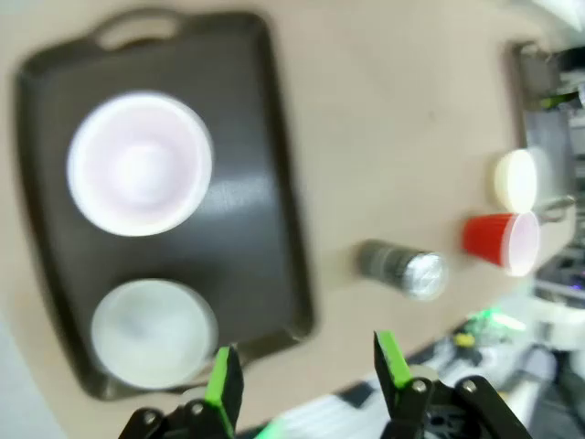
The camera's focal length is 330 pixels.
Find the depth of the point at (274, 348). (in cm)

Approximately 41.9 centimetres

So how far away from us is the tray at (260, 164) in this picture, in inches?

Approximately 14.6 inches

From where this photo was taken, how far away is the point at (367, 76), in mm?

Approximately 420 millimetres

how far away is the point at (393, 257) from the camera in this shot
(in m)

Approximately 0.391 metres

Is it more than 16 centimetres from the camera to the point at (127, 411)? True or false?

True

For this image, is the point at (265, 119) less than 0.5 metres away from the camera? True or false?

True

